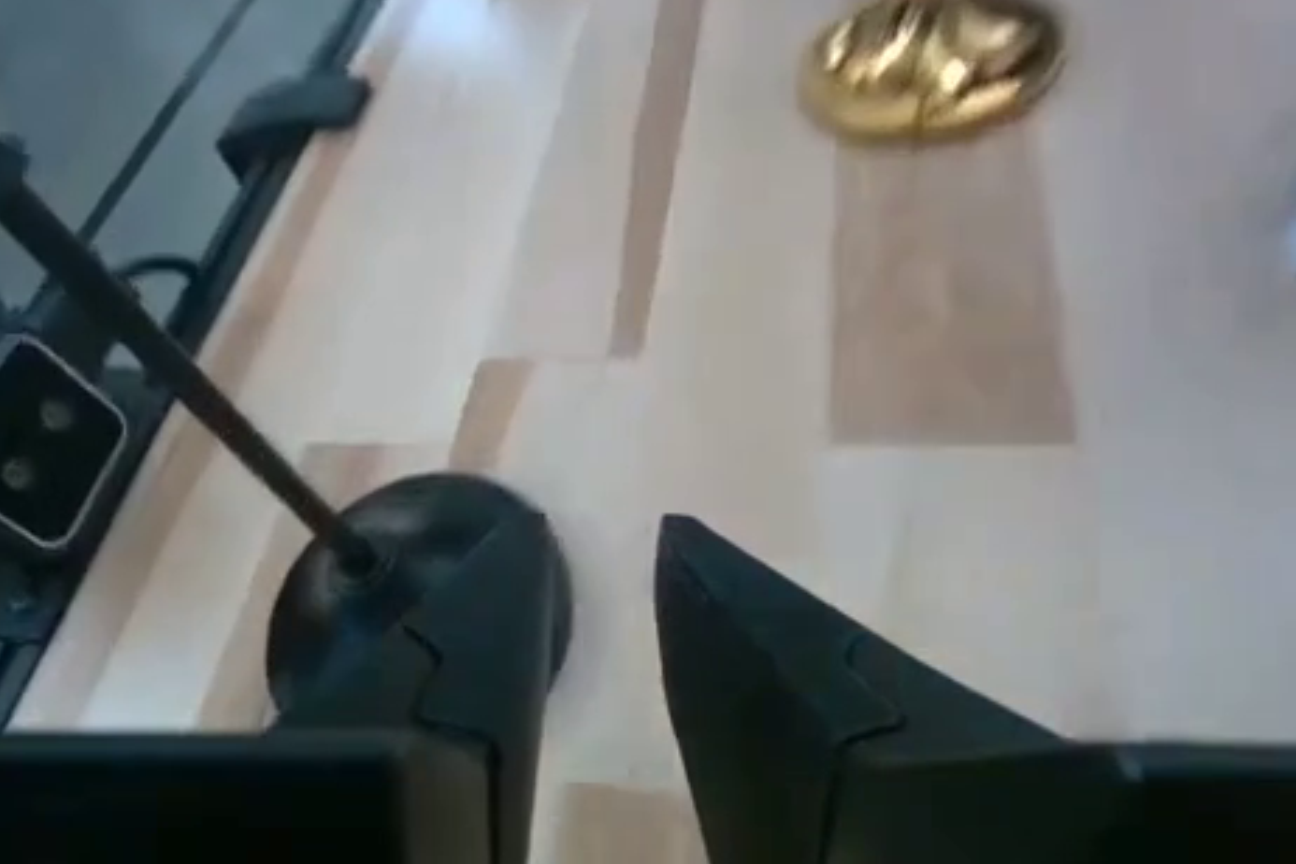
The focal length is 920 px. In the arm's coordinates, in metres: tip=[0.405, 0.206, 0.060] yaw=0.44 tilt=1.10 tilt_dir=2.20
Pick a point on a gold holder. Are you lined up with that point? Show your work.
Gold holder: at (938, 63)
Going straight down, the gripper lands at: (719, 746)
Offset right in the image ≈ 0.081 m
Offset up in the image ≈ 0.158 m
Image right, in the arm's axes = (cos(yaw), sin(yaw)) = (cos(0.44), sin(0.44)) = (0.905, 0.426)
Image up, in the arm's axes = (-sin(yaw), cos(yaw)) = (-0.426, 0.905)
Move = offset right × image right + offset up × image up = 0.081 × (0.905, 0.426) + 0.158 × (-0.426, 0.905) = (0.006, 0.177) m
Target = tip + move = (0.405, 0.206) + (0.006, 0.177) = (0.411, 0.383) m
Distance to move = √(0.006² + 0.177²) = 0.177 m
Lined up (within 0.02 m)? 0.177 ≥ 0.02, so no
